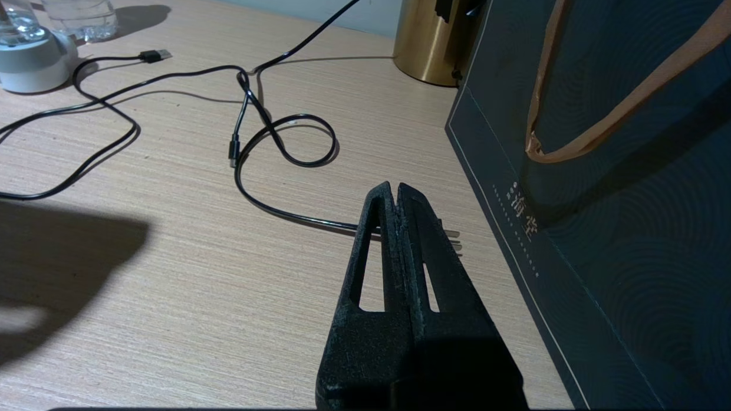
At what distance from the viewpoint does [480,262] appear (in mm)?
292

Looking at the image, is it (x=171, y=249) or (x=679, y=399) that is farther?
(x=171, y=249)

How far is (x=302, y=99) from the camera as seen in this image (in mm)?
406

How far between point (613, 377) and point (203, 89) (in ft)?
1.362

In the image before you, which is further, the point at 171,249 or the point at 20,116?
the point at 20,116

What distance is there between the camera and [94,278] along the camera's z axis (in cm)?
23.5

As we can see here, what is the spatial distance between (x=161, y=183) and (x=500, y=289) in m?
0.272

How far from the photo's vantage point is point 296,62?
461 millimetres

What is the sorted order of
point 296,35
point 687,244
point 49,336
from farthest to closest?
point 296,35 > point 49,336 > point 687,244

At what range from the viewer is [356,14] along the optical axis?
1.750 ft

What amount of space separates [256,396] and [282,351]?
0.090ft

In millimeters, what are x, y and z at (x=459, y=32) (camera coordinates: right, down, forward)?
(104, -191, 421)

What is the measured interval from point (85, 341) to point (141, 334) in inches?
1.12

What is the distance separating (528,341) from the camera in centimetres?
25.1

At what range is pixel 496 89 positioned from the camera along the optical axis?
0.301 metres

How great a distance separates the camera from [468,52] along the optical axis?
438 millimetres

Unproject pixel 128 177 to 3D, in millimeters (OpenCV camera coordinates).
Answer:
(-187, -22, 297)

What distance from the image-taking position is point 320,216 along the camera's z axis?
298 mm

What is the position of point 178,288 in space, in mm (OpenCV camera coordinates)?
(-118, 53, 239)

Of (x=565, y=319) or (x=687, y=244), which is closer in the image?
(x=687, y=244)

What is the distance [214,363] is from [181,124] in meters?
0.232

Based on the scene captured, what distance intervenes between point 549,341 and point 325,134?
0.255 meters

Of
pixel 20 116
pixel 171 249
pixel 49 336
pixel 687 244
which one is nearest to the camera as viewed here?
pixel 687 244
